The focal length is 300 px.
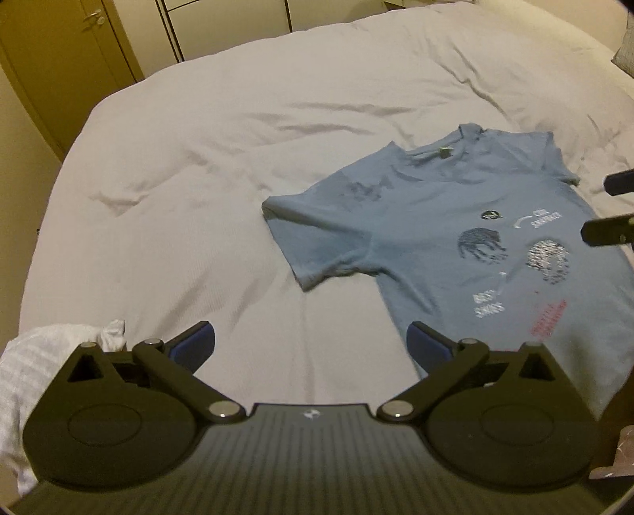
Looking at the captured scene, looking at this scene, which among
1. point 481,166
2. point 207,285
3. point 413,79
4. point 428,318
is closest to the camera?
point 428,318

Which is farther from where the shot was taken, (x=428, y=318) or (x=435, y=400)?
(x=428, y=318)

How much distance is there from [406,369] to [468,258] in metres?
0.168

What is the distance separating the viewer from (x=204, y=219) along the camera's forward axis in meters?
0.436

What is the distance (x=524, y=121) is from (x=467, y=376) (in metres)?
0.721

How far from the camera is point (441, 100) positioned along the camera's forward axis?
571mm

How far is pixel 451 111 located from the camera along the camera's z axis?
548mm

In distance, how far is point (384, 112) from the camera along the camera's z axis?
54.8cm

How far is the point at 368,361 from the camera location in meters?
0.310

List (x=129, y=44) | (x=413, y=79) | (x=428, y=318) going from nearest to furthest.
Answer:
1. (x=428, y=318)
2. (x=413, y=79)
3. (x=129, y=44)

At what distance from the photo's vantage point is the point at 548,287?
0.314 m

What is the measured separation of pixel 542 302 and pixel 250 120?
584 millimetres

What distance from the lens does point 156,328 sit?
357mm

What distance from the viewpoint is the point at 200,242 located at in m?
0.416

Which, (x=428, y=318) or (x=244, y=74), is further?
(x=244, y=74)

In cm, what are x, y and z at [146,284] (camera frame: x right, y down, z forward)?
(-24.9, 3.0, 39.2)

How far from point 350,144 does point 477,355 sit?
48.3 centimetres

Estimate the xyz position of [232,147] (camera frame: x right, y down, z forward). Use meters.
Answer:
(-0.152, -0.214, 0.503)

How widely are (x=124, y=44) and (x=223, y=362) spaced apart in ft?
6.428

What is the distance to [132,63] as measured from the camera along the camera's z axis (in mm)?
1276

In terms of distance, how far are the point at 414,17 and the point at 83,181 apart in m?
1.208

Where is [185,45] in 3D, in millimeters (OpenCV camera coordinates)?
(-797, -1344, 1343)

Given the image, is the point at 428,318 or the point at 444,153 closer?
the point at 428,318
